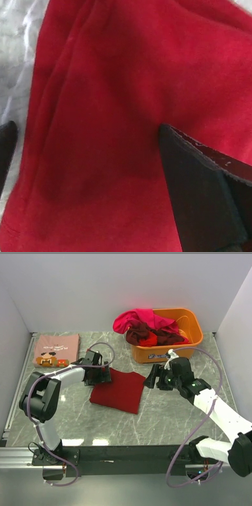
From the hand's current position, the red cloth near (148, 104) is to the right.
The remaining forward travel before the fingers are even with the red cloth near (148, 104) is 1.0 centimeters.
